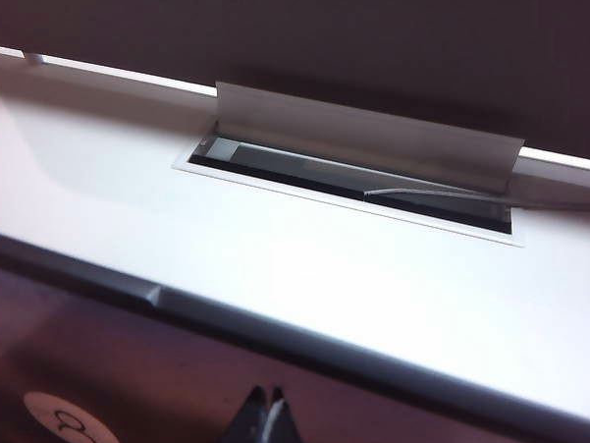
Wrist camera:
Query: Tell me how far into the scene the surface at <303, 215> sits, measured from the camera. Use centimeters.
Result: 47.2
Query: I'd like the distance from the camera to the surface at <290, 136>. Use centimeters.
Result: 55.9
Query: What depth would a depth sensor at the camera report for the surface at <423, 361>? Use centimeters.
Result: 36.2
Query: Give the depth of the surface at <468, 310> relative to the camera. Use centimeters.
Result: 39.5
